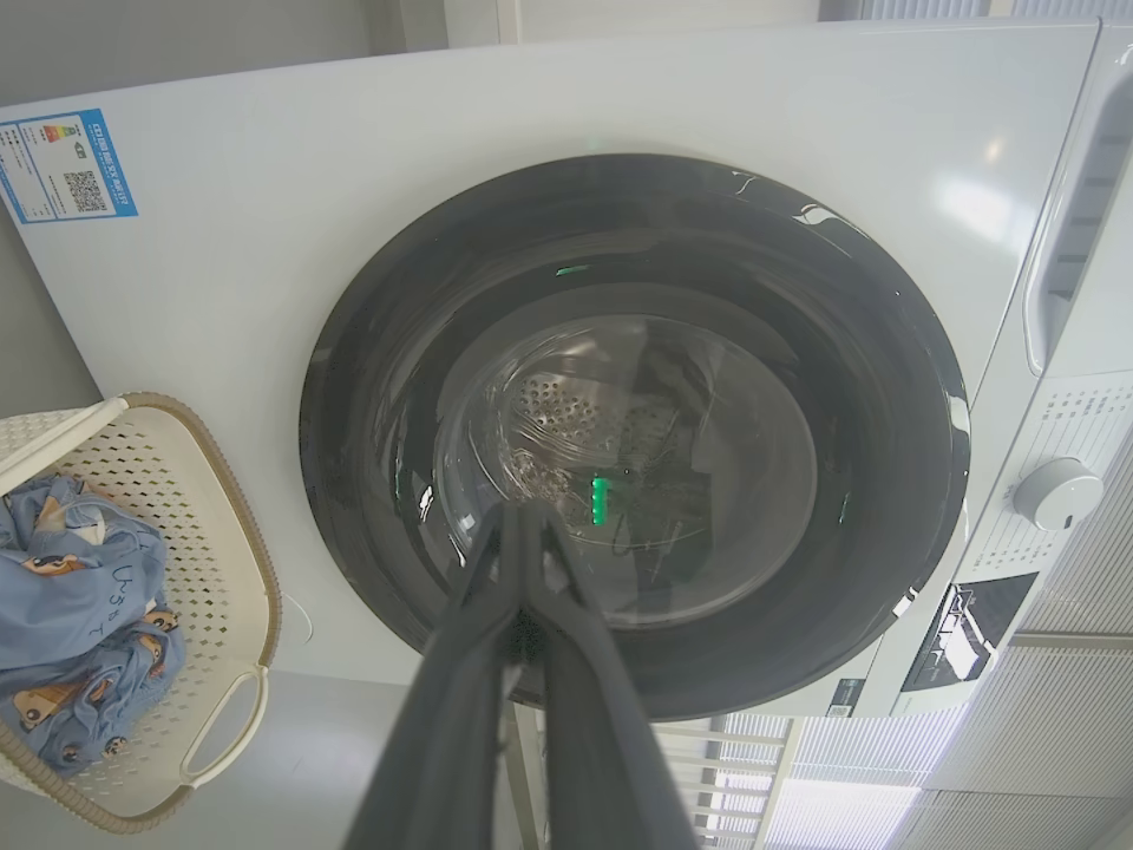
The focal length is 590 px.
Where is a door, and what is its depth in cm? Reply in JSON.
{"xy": [374, 472], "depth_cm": 42.9}
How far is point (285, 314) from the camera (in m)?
0.41
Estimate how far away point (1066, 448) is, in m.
0.39
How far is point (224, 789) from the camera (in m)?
0.65
